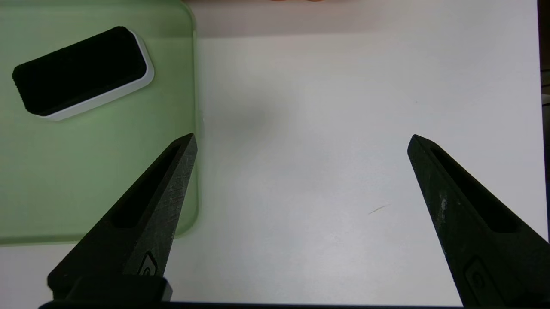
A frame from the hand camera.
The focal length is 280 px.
> what depth is the eraser block at
Give it in inches. Answer in a sentence.
Its depth is about 11.1 inches.
> The eraser block, length end to end in inches? Tell me briefly.
5.2 inches or so.
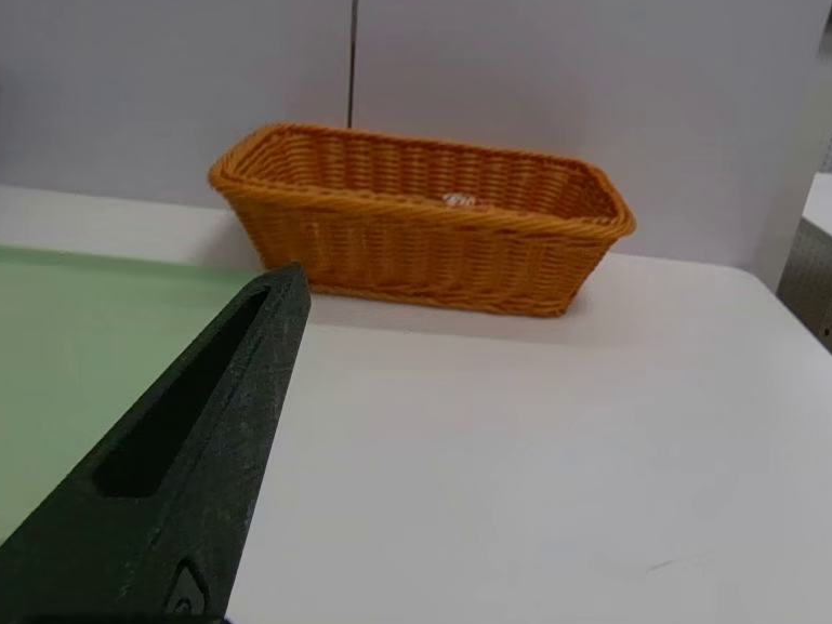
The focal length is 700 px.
> what depth is the orange basket at
Give it in inches. Answer in a sentence.
Its depth is about 18.4 inches.
> The orange basket, length end to end in inches? Tell me briefly.
10.0 inches or so.
